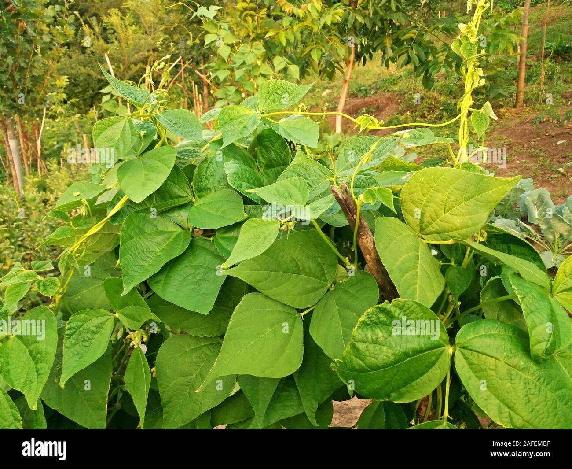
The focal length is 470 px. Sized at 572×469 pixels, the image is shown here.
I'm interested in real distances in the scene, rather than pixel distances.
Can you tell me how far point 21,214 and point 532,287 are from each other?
7.72 feet

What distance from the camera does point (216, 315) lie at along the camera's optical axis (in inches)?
21.3

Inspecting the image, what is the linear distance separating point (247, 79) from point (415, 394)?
2707 mm

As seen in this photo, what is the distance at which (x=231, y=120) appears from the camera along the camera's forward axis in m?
0.54

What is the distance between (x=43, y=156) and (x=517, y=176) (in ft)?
17.1

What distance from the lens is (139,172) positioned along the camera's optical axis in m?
0.55

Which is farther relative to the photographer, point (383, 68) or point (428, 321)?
point (383, 68)

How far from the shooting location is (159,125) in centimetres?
61

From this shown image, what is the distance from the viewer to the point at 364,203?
52 cm

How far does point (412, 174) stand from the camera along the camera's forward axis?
1.70ft

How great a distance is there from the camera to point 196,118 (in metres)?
0.59

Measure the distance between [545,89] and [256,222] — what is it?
5.67 m

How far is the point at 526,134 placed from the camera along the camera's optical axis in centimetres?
446

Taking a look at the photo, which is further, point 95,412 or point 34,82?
point 34,82

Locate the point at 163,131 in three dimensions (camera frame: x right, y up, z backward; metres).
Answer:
(-0.16, 0.13, -0.61)

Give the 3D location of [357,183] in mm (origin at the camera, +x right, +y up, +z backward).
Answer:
(78, 56, -518)

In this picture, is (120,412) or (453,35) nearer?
(120,412)

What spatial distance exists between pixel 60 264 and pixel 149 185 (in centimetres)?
14

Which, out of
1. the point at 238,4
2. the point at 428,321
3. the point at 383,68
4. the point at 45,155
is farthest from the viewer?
the point at 383,68

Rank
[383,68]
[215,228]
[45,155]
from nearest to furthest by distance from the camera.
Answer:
1. [215,228]
2. [45,155]
3. [383,68]

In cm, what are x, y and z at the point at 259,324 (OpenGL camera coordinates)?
(-3, -9, -49)

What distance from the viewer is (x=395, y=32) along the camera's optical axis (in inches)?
125

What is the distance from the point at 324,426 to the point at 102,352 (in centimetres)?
26
